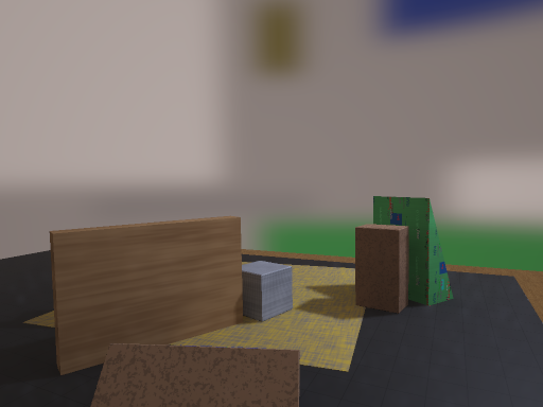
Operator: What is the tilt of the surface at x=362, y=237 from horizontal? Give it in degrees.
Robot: 90
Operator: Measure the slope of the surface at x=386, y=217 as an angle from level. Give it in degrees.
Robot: 90
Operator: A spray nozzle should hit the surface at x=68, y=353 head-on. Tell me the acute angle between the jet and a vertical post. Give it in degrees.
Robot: 90
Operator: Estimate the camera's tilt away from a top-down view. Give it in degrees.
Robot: 86
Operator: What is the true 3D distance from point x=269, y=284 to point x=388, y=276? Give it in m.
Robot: 0.161
